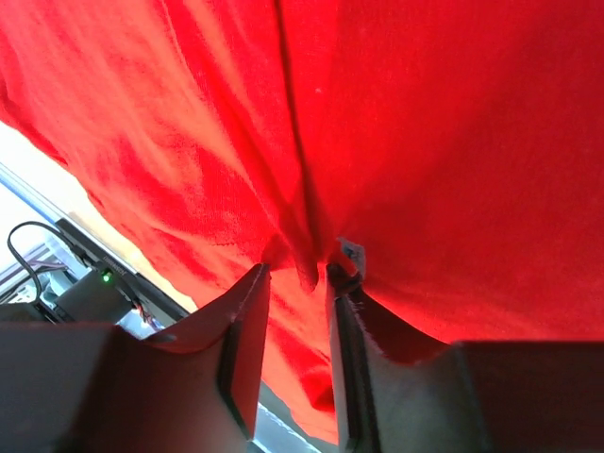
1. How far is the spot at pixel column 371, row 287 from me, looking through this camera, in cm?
Somewhere near 13.5 centimeters.
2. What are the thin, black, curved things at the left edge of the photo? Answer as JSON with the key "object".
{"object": "cables"}
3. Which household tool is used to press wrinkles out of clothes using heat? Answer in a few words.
A clothes iron
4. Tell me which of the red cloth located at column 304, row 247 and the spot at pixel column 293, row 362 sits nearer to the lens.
the red cloth located at column 304, row 247
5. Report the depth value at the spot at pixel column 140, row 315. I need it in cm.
44.7 centimeters, roughly.
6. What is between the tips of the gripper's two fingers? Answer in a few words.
A fold of red fabric
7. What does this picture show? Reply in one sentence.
A close-up of a dark two-fingered gripper at a large piece of red fabric, with some black cables and equipment visible at the left.
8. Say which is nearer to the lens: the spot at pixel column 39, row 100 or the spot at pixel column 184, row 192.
The spot at pixel column 184, row 192 is nearer the lens.
